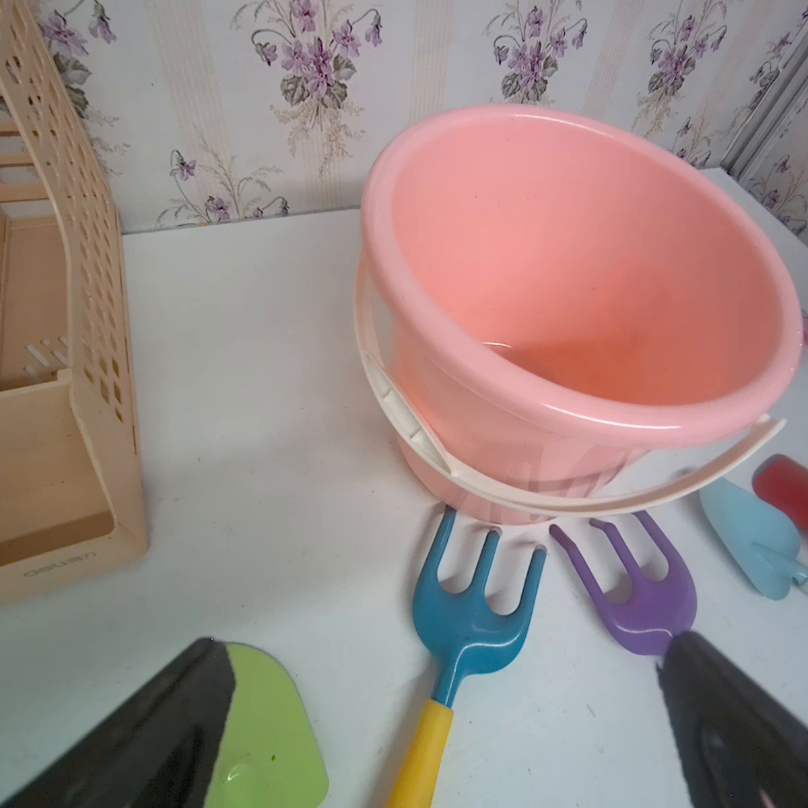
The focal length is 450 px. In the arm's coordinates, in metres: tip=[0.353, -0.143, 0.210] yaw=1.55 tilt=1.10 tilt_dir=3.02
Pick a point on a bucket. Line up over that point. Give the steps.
Bucket: pixel (586, 290)
Where the gripper would land: (388, 713)
Error right in the image ≈ 0.123 m
Error up in the image ≈ 0.243 m
Image right, in the arm's axes = (cos(yaw), sin(yaw)) = (cos(1.55), sin(1.55)) = (0.021, 1.000)
Image up, in the arm's axes = (-sin(yaw), cos(yaw)) = (-1.000, 0.021)
Move = error right * image right + error up * image up = 0.123 * (0.021, 1.000) + 0.243 * (-1.000, 0.021) = (-0.240, 0.128) m
New position = tip + move = (0.353, -0.143) + (-0.240, 0.128) = (0.113, -0.015) m
Length of the move = sqrt((-0.240)^2 + 0.128^2) = 0.272 m
Lined up before moving (within 0.02 m)? 0.272 >= 0.02, so no
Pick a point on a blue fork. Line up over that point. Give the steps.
Blue fork: pixel (473, 641)
Where the gripper would land: (388, 713)
Error right in the image ≈ 0.045 m
Error up in the image ≈ 0.032 m
Image right, in the arm's axes = (cos(yaw), sin(yaw)) = (cos(1.55), sin(1.55)) = (0.021, 1.000)
Image up, in the arm's axes = (-sin(yaw), cos(yaw)) = (-1.000, 0.021)
Move = error right * image right + error up * image up = 0.045 * (0.021, 1.000) + 0.032 * (-1.000, 0.021) = (-0.031, 0.046) m
New position = tip + move = (0.353, -0.143) + (-0.031, 0.046) = (0.322, -0.097) m
Length of the move = sqrt((-0.031)^2 + 0.046^2) = 0.055 m
Lined up before moving (within 0.02 m)? 0.055 >= 0.02, so no
